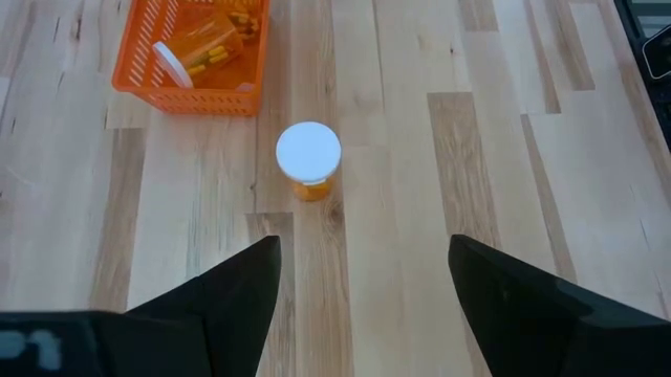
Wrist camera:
[request] In standard image coordinates, where y grows downward, which of the pill bottle located at (203,46) or the white cap located at (308,152) has the smaller y value?
[reply] the pill bottle
[request] Would the claim 'the pill bottle located at (203,46) sits to the left of the white cap located at (308,152) from the camera's view' be a mistake?
[reply] no
[request] If a push sent the pill bottle located at (203,46) sliding away from the white cap located at (308,152), which direction would it head from the camera's viewpoint, right or left?
[reply] left
